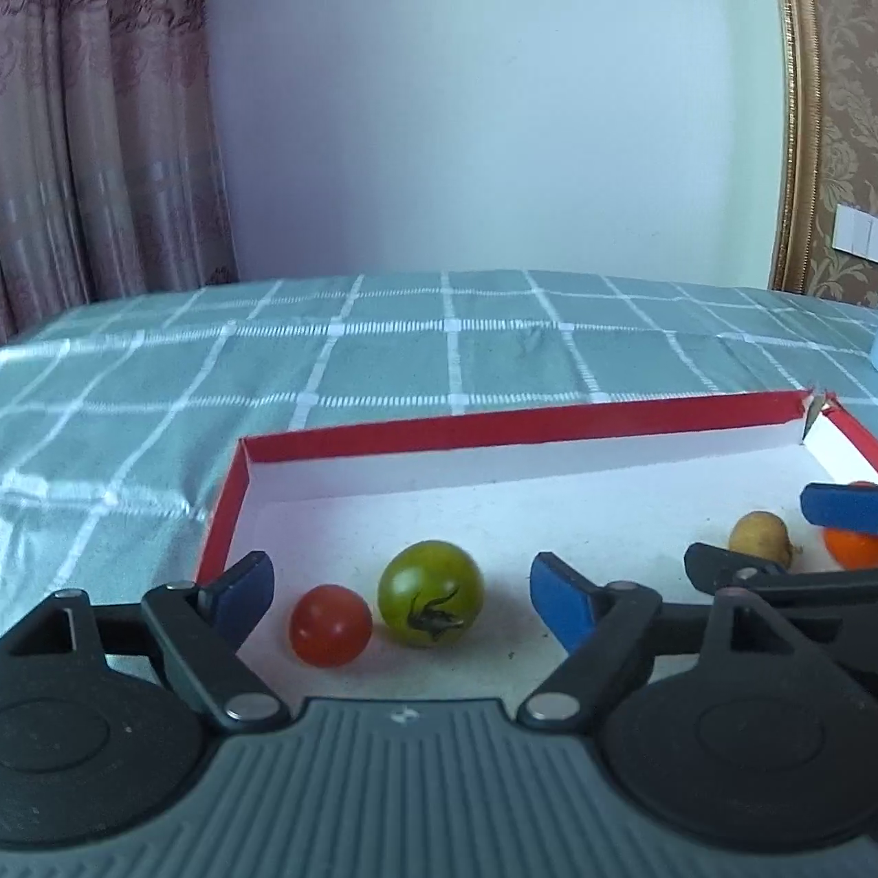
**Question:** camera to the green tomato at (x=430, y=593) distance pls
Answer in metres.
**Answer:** Around 0.151 metres.

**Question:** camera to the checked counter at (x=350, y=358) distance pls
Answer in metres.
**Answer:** Around 0.362 metres.

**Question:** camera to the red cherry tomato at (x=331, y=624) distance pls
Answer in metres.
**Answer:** Around 0.149 metres.

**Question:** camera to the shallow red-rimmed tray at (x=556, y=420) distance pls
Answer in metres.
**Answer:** Around 0.229 metres.

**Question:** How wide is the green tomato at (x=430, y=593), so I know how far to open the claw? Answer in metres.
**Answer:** About 0.034 metres, judging by the image.

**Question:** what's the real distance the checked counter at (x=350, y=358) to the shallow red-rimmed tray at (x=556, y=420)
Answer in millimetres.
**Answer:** My estimate is 178 millimetres.

